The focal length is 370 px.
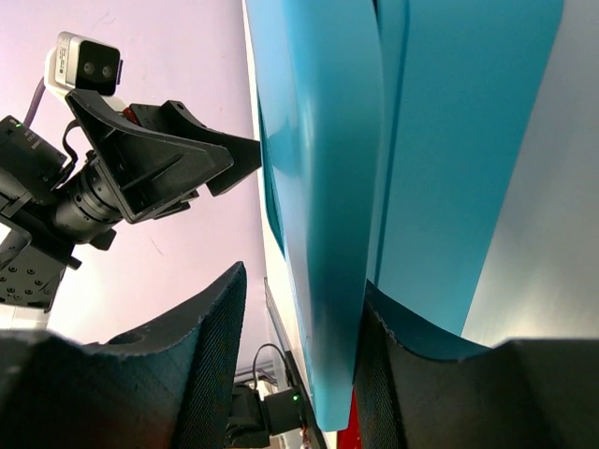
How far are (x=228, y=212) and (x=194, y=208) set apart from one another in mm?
70

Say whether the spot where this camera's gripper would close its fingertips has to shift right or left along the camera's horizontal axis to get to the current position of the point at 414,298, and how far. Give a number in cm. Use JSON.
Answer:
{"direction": "right", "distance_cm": 5.0}

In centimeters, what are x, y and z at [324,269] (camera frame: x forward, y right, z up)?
(8.3, 0.5, -1.0)

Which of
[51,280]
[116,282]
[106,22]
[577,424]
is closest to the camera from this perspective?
[577,424]

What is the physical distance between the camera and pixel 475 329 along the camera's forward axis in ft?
0.551

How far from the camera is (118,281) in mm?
766

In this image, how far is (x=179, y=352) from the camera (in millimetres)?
63

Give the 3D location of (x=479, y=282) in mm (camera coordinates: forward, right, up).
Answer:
(161, 79, -26)

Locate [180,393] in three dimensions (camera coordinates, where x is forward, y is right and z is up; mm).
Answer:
(63, -21, -30)

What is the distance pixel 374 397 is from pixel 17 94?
2.316ft

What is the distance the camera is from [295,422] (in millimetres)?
590

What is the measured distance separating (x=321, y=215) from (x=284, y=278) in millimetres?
549

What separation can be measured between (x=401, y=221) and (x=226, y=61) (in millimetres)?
594

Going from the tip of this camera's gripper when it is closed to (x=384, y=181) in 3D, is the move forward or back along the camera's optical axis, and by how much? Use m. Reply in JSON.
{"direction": "back", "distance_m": 0.033}

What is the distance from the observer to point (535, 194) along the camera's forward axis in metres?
0.125

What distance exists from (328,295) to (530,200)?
87 millimetres

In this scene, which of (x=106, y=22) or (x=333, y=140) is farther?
(x=106, y=22)

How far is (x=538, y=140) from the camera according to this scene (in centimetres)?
12.1

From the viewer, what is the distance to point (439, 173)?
0.122 meters

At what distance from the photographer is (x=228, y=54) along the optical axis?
62.2 centimetres

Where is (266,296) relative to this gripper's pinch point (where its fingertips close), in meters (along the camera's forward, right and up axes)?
(0.722, -0.079, -0.153)

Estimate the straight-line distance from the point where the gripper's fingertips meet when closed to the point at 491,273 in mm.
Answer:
83

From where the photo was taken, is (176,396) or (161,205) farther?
(161,205)

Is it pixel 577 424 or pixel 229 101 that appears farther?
pixel 229 101

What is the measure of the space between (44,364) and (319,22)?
59mm

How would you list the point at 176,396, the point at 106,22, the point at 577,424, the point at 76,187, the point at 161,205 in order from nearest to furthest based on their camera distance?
the point at 577,424 → the point at 176,396 → the point at 161,205 → the point at 76,187 → the point at 106,22

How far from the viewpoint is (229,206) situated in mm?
756
